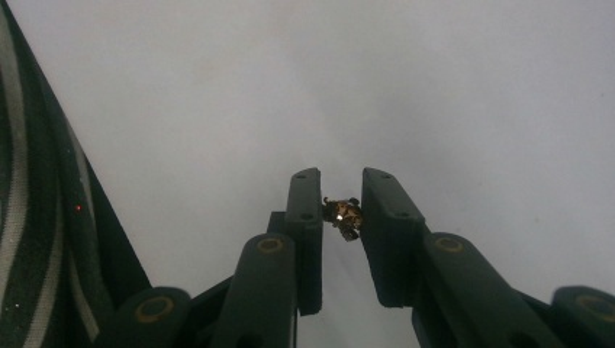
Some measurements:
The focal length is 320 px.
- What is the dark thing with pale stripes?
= It is a piece of striped fabric.
- Compute the depth of the spot at pixel 64,55 in camera coordinates. Use mm. Number only.
= 135
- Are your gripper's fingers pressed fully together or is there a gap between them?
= There is a gap between them.
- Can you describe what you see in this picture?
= A black two-fingered gripper is positioned around a tiny, shiny gold-brown object above a plain pale surface, with dark striped fabric along the left side.
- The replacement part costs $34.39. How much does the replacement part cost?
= $34.39
- Please verify whether the lens is less than 70 mm from the spot at pixel 174,112.
= No
- Tell me the distance from the camera to the spot at 28,218. Use mm. Number only.
= 155
